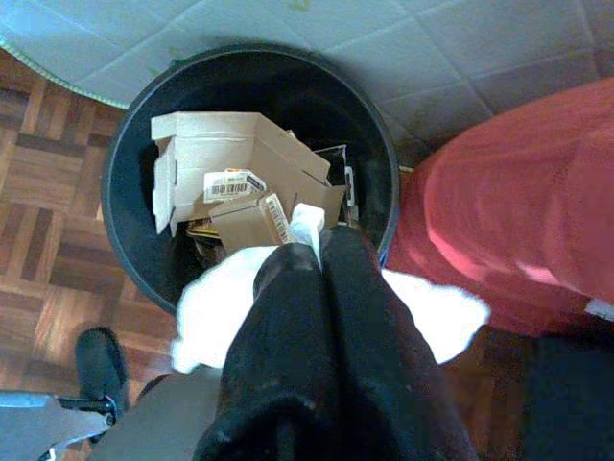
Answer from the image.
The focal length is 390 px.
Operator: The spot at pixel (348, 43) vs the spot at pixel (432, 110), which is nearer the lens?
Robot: the spot at pixel (348, 43)
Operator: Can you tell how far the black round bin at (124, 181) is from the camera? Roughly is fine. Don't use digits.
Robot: thirty-nine centimetres
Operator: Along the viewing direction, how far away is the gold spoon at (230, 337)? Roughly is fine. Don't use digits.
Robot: not found
